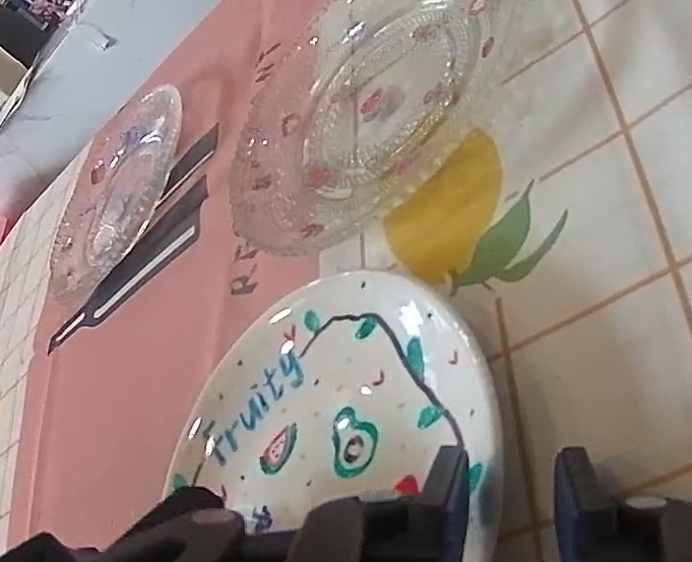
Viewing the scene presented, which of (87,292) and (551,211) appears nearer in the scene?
(551,211)

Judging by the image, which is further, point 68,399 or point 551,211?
point 68,399

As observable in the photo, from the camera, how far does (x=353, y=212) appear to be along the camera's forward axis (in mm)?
269

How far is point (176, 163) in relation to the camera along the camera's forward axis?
1.403 feet

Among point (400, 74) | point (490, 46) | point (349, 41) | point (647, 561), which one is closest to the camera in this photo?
point (647, 561)

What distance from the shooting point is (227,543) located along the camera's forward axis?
8.7 cm

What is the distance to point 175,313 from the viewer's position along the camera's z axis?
346mm

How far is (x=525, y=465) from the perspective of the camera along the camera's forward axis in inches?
6.90

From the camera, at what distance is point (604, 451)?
0.528 feet

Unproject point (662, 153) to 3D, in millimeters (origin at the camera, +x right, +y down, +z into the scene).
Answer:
(81, -33, 183)

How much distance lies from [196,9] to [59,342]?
1447mm

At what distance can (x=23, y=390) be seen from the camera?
482 mm

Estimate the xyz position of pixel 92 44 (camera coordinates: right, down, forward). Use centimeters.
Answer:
(-65.7, -58.0, 178.5)

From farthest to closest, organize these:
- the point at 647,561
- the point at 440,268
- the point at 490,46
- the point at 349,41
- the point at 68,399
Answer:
the point at 68,399, the point at 349,41, the point at 490,46, the point at 440,268, the point at 647,561

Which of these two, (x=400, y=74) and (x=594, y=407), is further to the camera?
(x=400, y=74)

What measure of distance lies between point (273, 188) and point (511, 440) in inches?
6.91

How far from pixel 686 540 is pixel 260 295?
230mm

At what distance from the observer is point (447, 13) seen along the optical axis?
0.28 metres

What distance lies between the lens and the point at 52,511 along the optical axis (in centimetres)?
37.4

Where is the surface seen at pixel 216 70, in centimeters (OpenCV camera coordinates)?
(-8.2, -12.6, 45.0)

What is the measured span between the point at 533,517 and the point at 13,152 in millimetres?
2158

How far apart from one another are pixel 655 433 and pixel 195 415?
169 millimetres

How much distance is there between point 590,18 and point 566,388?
0.406 ft
